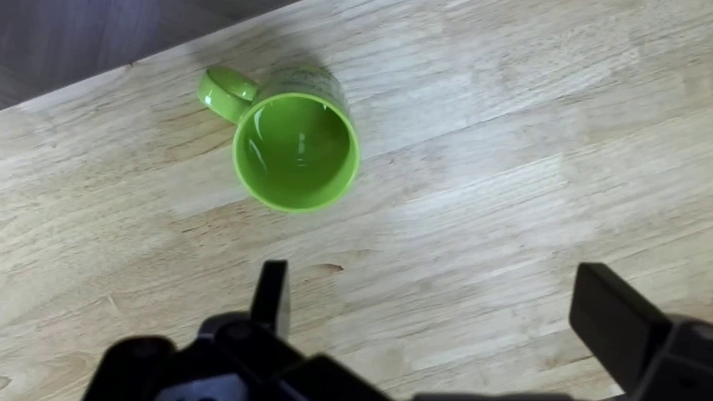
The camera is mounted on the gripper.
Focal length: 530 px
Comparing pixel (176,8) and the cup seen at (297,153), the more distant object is pixel (176,8).
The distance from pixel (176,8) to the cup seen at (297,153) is 76.3 cm.
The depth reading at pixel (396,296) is 52.8 cm.
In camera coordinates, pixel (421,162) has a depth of 46.8 cm.
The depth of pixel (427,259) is 51.1 cm.
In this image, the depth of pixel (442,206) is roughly 48.8 cm.
